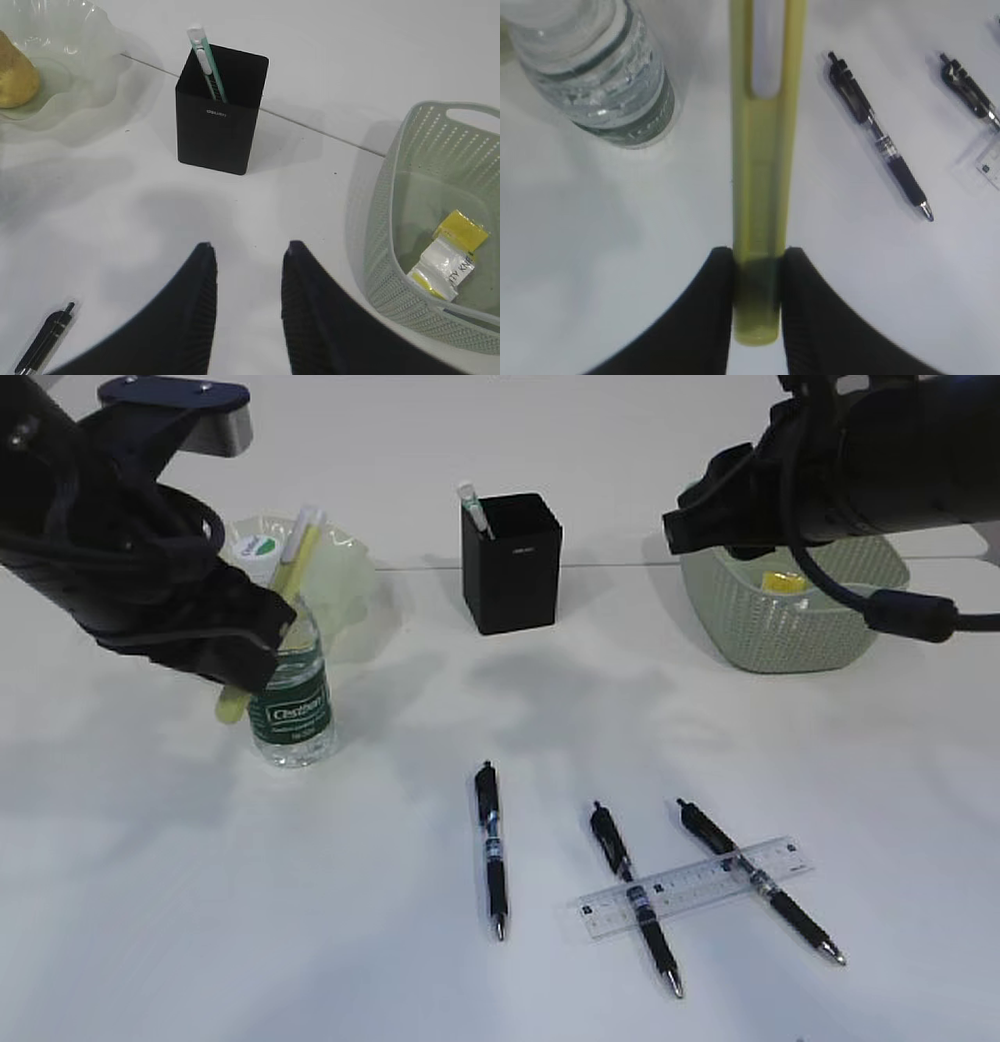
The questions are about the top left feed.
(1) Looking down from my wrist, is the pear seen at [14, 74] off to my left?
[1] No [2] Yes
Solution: [2] Yes
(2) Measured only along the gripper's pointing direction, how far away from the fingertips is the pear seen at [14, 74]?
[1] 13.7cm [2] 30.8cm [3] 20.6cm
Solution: [2] 30.8cm
